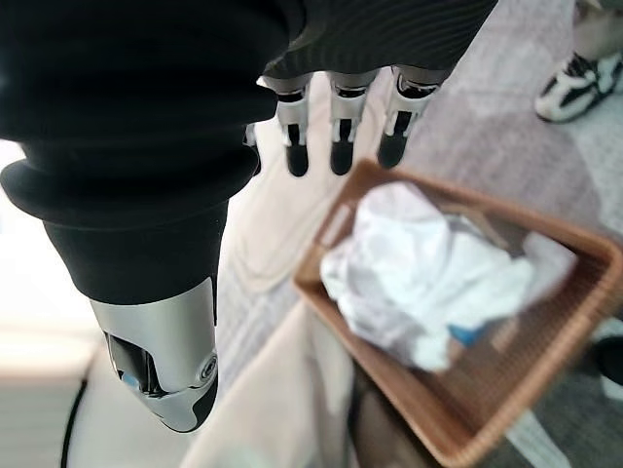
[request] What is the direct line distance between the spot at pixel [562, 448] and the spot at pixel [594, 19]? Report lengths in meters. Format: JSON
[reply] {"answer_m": 0.636}
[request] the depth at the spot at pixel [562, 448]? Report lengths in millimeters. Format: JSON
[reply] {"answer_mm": 431}
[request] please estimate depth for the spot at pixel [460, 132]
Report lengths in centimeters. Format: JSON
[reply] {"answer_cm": 67.7}
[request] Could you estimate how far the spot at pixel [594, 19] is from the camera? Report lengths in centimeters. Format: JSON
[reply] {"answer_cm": 44.5}
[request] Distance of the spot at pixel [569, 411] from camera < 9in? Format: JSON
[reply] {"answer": false}
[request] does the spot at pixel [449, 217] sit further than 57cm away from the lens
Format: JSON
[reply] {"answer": false}
